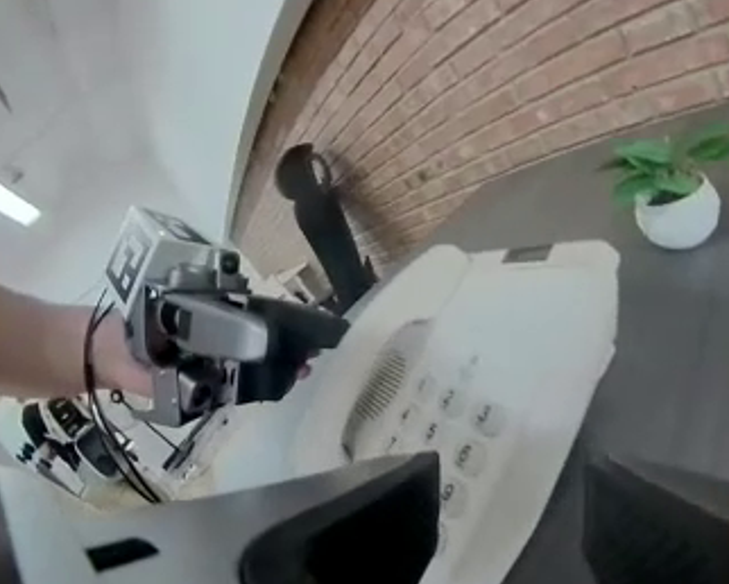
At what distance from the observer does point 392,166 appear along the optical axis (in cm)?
109.0

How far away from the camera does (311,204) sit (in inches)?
45.56

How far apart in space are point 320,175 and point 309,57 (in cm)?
39.4

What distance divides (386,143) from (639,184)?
3.157 feet

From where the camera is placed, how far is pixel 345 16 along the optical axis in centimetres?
81.6

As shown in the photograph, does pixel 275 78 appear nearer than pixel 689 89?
No

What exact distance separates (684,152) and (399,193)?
105.3cm

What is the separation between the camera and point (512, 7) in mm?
481

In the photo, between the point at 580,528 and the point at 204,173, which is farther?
the point at 204,173

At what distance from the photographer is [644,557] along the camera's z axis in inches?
1.90

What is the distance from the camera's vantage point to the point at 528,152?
66.3 centimetres

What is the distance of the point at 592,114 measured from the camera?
1.613 ft

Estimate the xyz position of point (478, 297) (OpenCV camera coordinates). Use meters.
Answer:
(0.065, 0.003, 0.192)

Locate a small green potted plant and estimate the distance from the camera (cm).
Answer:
[671, 189], 14.9 cm

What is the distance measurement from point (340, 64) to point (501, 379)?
1.084 metres

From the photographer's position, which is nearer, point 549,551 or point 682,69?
point 549,551

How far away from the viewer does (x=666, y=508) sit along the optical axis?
0.043m

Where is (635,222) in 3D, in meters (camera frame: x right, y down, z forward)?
(0.237, -0.065, 0.238)
